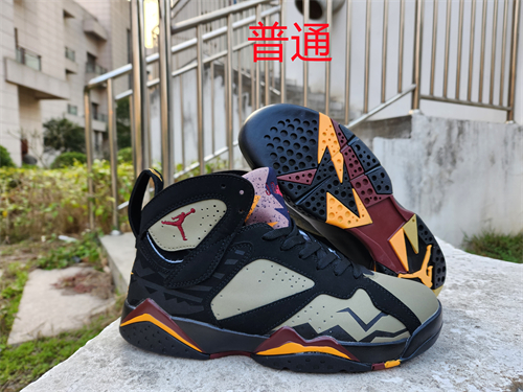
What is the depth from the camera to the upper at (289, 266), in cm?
32.1
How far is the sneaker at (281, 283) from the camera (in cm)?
32.1
